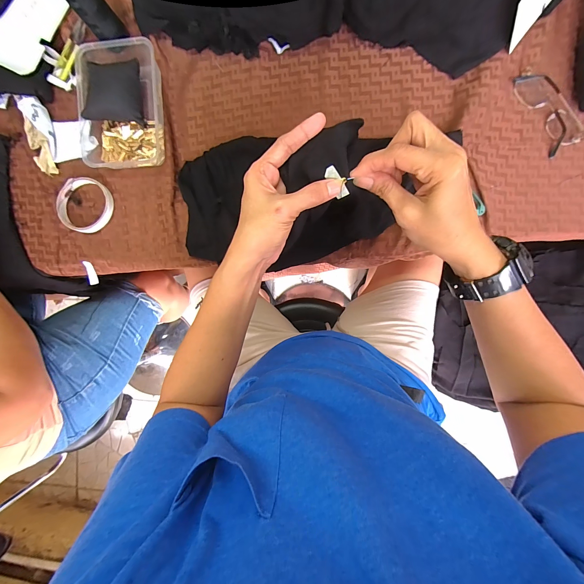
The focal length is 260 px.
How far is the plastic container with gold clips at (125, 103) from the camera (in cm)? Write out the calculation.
Edge pixels: (116, 39), (127, 169)
Physical size ≈ 19.6 cm
Size in pixels = √((127 - 116)² + (169 - 39)²) = 130 px
Distance = focal length · physical size / size in pixels = 260 · 19.6 / 130 = 39.2 cm
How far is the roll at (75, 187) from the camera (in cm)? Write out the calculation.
Edge pixels: (55, 205), (114, 205)
Physical size ≈ 9.3 cm
Size in pixels = 114 - 55 = 59 px
Distance = focal length · physical size / size in pixels = 260 · 9.3 / 59 = 41.0 cm
